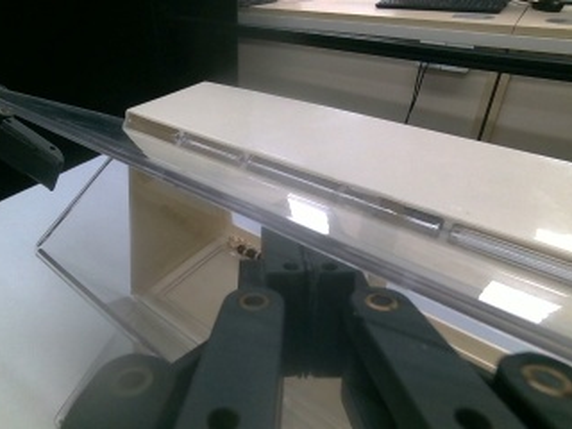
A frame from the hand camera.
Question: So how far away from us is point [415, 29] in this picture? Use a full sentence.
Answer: Looking through the camera, point [415, 29] is about 1359 mm away.

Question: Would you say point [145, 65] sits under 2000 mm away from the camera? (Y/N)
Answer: Y.

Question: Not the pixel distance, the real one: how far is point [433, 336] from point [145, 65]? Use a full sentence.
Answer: The real-world distance between point [433, 336] and point [145, 65] is approximately 1509 mm.

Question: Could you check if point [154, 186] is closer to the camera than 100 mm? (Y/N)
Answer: N.

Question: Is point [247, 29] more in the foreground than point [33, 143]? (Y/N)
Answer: N.

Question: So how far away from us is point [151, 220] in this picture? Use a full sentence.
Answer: Relative to the camera, point [151, 220] sits at a depth of 254 mm.

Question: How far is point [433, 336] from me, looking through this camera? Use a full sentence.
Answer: Measured from the camera, point [433, 336] is 64 mm away.

